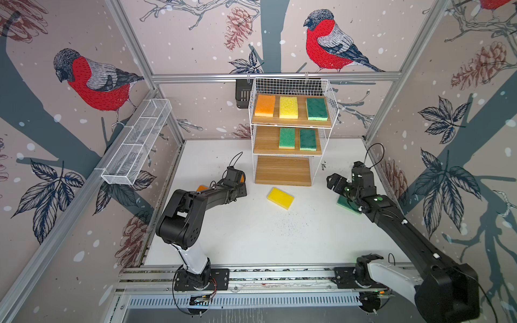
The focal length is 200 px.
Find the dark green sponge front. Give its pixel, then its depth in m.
(307, 137), 0.862 m
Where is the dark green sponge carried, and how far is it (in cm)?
(316, 109), 73.4 cm
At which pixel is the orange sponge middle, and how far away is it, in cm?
(265, 106), 74.7 cm
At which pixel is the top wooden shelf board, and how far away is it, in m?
(302, 119), 0.727 m
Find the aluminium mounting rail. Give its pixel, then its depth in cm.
(240, 278), 76.2 cm
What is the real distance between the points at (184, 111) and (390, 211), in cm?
107.6
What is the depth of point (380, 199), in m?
0.590
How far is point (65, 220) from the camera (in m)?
0.529
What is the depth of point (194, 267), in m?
0.605
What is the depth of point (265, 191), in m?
0.998
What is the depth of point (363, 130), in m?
1.224
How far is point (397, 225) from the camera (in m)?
0.509
